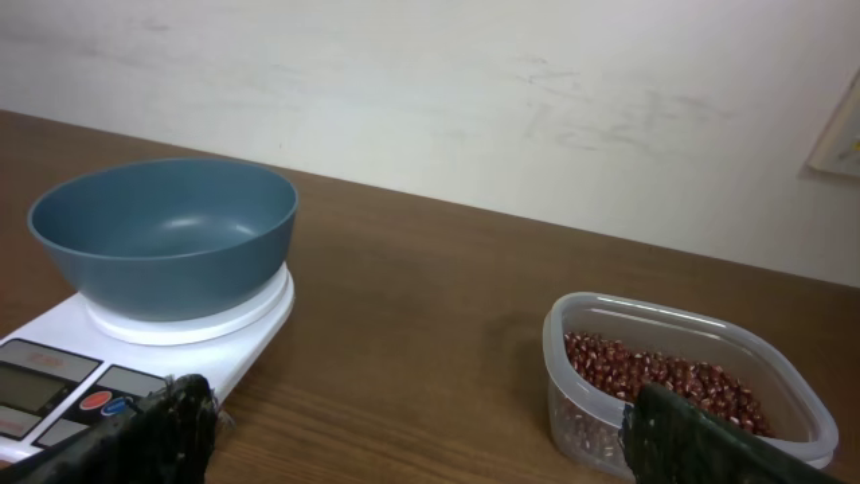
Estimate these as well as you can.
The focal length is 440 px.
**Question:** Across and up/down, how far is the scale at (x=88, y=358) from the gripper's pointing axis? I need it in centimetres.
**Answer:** Left 22.1 centimetres; down 11.5 centimetres.

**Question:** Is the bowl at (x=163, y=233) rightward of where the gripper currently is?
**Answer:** No.

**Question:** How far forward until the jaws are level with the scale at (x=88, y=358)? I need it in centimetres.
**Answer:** 15.1 centimetres.

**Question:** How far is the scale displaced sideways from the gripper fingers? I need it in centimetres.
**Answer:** Left 22.1 centimetres.

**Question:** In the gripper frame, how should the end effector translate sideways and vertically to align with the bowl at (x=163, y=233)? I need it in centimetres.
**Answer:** Left 23.0 centimetres; down 7.9 centimetres.

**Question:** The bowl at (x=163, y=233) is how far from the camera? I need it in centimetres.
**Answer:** 37.6 centimetres.

